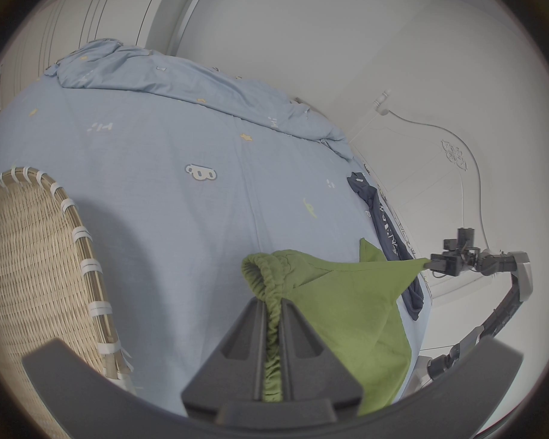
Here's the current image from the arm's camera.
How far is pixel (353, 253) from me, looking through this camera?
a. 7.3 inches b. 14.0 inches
b.
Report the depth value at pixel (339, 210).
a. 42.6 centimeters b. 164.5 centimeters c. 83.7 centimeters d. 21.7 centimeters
a.
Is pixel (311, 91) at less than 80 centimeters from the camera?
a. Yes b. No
b.
